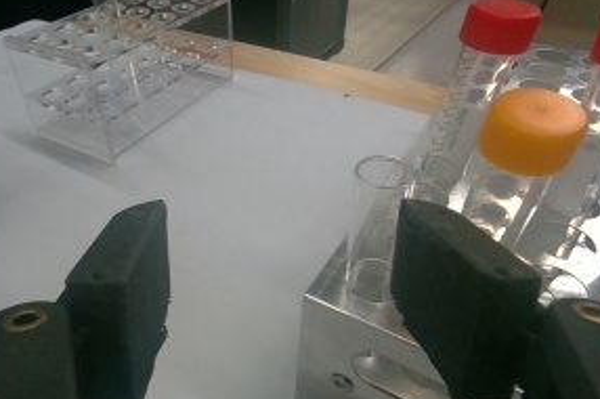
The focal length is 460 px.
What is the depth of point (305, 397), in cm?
17.6
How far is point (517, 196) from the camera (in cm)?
11.3
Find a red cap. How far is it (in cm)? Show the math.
Pixel: (500, 24)
Opposite edges: (466, 13), (532, 35)
Size in pixels = sqrt((532 - 466)^2 + (35 - 13)^2) = 70 px
Actual size ≈ 2.0 cm
Distance from the camera = focal length * actual size / size in pixels = 460 * 2.0 / 70 = 13.1 cm
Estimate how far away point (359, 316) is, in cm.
13.2
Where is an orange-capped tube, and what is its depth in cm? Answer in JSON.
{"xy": [536, 122], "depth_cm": 10.0}
